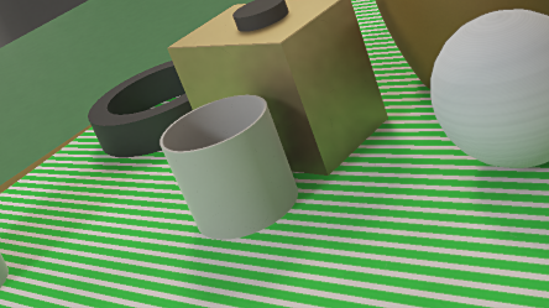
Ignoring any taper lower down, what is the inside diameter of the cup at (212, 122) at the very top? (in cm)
5.2
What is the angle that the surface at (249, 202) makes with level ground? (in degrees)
89
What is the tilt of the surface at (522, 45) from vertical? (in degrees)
53
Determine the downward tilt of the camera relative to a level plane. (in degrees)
25
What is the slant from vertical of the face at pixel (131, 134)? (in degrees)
0
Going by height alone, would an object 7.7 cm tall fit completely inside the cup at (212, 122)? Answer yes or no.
no
